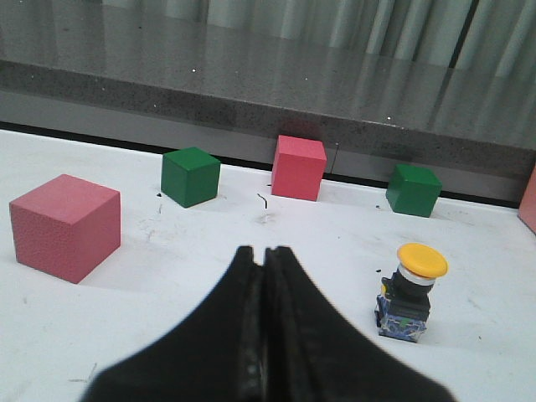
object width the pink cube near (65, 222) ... 9.3 cm
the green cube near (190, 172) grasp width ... 6.5 cm
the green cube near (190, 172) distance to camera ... 44.4 cm
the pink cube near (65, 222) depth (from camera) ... 31.1 cm
